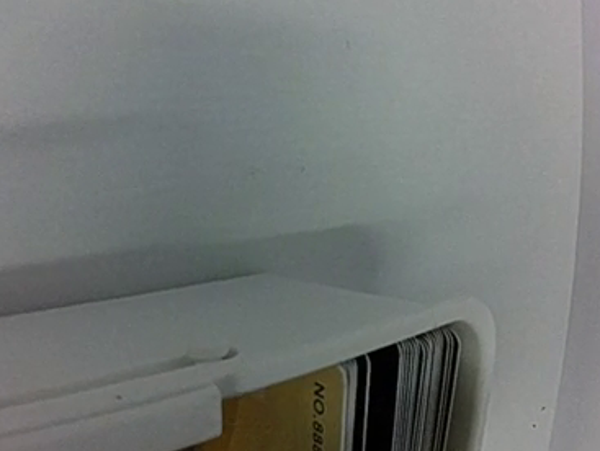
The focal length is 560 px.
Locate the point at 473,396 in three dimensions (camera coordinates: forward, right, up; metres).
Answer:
(0.110, 0.036, -0.036)

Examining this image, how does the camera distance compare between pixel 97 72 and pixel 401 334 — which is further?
pixel 97 72

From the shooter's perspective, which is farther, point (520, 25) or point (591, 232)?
point (591, 232)

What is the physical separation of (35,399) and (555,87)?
0.822 ft

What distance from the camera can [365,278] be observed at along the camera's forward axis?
0.17m

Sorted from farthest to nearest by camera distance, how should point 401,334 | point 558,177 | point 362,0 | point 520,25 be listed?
1. point 558,177
2. point 520,25
3. point 362,0
4. point 401,334

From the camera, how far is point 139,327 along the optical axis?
9.7 centimetres

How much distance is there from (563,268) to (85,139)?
244 mm

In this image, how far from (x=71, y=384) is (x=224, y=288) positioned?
2.47 inches

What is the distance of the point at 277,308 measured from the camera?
0.354 ft

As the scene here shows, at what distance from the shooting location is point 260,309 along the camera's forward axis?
10.7 cm

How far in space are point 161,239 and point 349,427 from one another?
6.4cm

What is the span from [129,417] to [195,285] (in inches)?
2.84

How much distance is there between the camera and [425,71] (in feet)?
0.58

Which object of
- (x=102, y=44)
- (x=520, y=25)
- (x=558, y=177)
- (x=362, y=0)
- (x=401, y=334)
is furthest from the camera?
(x=558, y=177)

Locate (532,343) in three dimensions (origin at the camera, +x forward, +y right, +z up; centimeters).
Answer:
(25.8, 11.5, -5.9)

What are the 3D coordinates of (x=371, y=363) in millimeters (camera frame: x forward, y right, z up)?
(90, 12, -23)

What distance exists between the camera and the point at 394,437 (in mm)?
96

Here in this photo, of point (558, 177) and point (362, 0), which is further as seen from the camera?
point (558, 177)

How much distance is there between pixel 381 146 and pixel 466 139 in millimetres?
47

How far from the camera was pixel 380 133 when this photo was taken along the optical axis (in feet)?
0.55

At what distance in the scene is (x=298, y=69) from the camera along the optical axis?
0.14m

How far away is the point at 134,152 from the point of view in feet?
0.39
